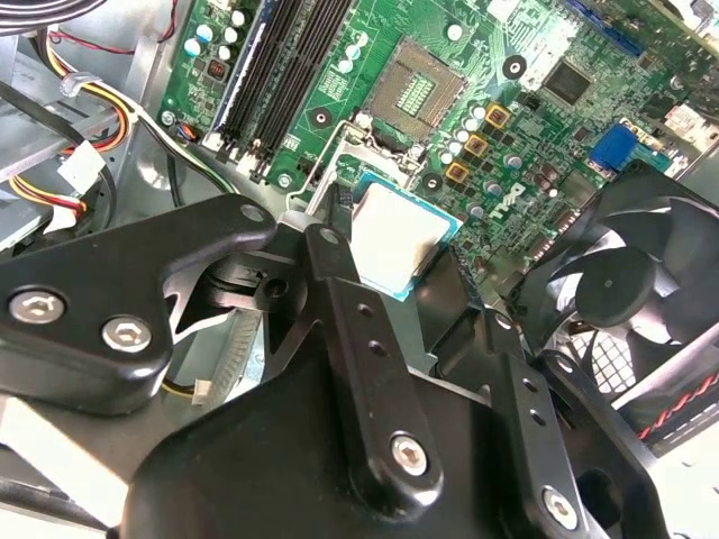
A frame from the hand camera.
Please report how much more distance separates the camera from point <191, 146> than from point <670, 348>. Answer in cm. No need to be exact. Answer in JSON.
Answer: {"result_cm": 11}
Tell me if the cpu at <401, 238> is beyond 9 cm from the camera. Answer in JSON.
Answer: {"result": true}
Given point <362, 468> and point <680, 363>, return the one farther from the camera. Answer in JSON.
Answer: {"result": "point <680, 363>"}
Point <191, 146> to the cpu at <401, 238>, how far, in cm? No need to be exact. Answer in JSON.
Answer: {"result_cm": 17}
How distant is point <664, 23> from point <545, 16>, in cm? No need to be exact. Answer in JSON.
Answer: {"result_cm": 7}
